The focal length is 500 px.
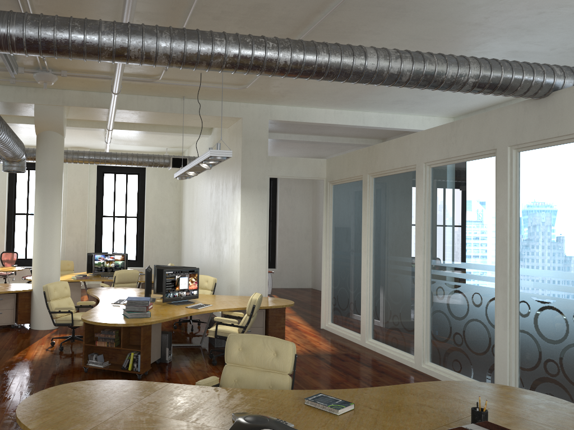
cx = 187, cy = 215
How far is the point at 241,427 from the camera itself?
2.79m

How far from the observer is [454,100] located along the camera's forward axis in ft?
30.3

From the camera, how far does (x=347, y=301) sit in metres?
9.19

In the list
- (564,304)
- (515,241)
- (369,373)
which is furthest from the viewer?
(369,373)

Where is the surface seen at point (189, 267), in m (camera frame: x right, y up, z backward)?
(0.03, -0.90, -8.41)

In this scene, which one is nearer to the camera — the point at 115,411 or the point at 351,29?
the point at 115,411

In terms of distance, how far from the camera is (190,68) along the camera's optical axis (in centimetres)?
449

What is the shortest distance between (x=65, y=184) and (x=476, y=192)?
12.2m

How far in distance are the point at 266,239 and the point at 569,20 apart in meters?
5.64

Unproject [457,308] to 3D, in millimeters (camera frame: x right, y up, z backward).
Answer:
(3493, -1208, -6432)

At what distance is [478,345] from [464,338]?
0.74 ft

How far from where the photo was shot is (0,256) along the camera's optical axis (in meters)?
14.7

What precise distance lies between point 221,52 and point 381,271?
17.4 ft

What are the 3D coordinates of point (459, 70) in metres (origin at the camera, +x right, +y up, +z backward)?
(2.63, 1.40, -4.81)

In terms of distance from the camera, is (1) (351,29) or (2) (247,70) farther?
(1) (351,29)

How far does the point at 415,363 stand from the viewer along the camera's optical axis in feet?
23.3

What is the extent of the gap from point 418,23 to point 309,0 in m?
1.52

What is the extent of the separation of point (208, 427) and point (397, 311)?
18.6 ft

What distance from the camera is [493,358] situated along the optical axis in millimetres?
5838

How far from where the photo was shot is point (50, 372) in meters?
6.52

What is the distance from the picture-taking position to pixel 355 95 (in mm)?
9052

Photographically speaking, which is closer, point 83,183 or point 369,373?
point 369,373

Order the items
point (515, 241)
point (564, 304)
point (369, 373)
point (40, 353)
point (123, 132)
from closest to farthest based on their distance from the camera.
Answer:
point (564, 304) < point (515, 241) < point (369, 373) < point (40, 353) < point (123, 132)
